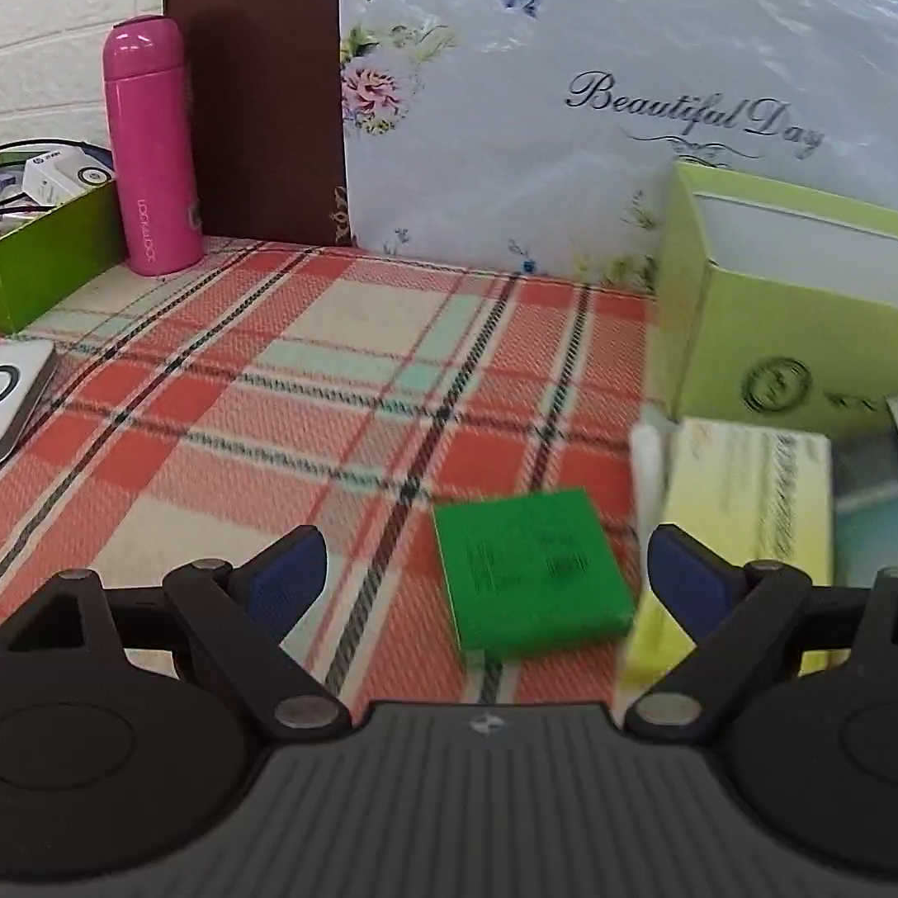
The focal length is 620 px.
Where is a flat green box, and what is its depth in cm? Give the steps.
Location: (531, 580)
Edge pixels: (444, 588), (615, 558)
Size in pixels = sqrt((615 - 444)^2 + (588 - 558)^2) = 174 px
Physical size ≈ 6.0 cm
Distance = focal length * physical size / size in pixels = 620 * 6.0 / 174 = 21.4 cm
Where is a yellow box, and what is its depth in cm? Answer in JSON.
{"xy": [742, 510], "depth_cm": 21.0}
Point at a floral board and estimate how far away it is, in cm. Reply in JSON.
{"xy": [659, 97], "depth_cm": 34.7}
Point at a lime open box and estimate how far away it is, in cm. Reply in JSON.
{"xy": [866, 337], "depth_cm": 23.9}
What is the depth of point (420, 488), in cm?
25.2
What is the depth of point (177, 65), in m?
0.35
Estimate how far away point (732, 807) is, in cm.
4.3
